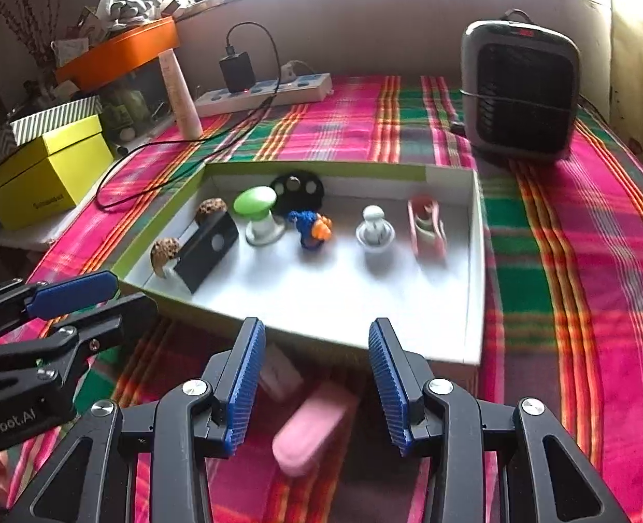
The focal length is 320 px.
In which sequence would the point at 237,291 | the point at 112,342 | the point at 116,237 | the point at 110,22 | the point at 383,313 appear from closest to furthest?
the point at 112,342, the point at 383,313, the point at 237,291, the point at 116,237, the point at 110,22

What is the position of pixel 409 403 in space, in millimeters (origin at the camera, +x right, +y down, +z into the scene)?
(23, 37, 74)

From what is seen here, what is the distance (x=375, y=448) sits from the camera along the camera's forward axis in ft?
0.439

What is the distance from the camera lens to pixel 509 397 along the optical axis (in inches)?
5.29

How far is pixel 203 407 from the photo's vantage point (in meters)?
0.074

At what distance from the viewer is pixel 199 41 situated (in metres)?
0.535

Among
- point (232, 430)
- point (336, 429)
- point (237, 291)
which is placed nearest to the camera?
point (232, 430)

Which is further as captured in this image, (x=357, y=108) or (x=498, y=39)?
(x=357, y=108)

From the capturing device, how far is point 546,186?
0.231 meters

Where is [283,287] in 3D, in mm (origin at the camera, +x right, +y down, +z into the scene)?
(-25, 17, 209)

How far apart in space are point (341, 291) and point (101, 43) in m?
0.604

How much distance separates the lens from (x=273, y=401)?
15.9cm

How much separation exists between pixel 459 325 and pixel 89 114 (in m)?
0.613

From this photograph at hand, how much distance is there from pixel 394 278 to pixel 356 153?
0.532ft

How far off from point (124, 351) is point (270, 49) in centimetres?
59.9

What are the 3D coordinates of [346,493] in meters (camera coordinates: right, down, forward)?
(0.012, 0.109, 0.121)

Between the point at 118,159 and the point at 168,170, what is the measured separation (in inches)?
7.87

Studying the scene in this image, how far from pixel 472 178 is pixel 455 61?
0.428m

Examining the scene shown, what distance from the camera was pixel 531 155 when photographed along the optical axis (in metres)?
0.246

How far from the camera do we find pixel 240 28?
19.97 inches

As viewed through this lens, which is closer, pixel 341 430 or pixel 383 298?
pixel 341 430

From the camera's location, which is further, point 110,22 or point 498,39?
point 110,22

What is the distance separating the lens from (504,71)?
20.5 centimetres
